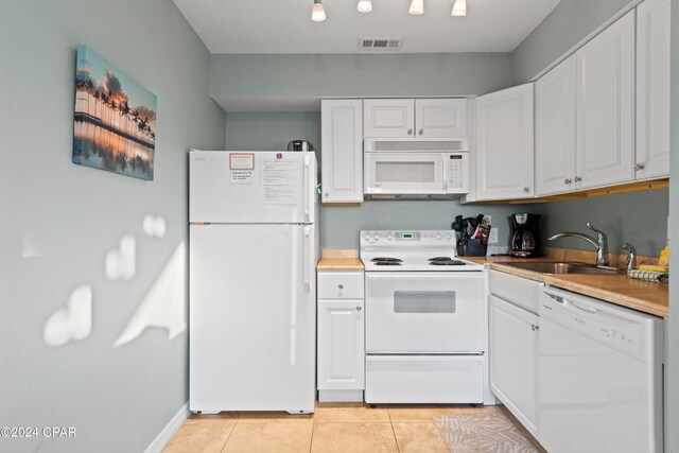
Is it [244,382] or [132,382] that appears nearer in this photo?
[132,382]

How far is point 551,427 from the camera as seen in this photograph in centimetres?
171

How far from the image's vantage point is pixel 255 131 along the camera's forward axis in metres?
3.16

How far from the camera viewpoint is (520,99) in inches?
98.8

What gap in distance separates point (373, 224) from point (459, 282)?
925mm

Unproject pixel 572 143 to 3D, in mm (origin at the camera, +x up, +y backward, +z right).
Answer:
(452, -2039, 1273)

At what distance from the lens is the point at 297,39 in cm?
259

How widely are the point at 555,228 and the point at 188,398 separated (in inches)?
109

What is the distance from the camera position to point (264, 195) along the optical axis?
2.28 metres

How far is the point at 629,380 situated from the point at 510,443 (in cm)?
105

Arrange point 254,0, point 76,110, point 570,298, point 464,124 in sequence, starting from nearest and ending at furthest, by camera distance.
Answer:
point 76,110 → point 570,298 → point 254,0 → point 464,124

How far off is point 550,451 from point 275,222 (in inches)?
71.5

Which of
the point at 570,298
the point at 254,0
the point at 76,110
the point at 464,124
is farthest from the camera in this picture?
the point at 464,124

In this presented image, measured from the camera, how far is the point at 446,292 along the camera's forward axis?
2.43 m

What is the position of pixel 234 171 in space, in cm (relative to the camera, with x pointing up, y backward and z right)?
(34, -229, -64)

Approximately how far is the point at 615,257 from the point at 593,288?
878mm

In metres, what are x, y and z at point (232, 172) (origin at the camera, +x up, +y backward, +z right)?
(0.33, -2.29, -0.66)

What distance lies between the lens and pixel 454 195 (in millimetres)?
2930

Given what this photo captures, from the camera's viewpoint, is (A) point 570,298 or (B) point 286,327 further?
(B) point 286,327

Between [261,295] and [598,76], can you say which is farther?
[261,295]

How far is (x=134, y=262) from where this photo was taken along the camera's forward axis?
1.72 meters

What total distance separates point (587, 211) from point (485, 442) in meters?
1.52

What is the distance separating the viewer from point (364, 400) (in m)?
2.48
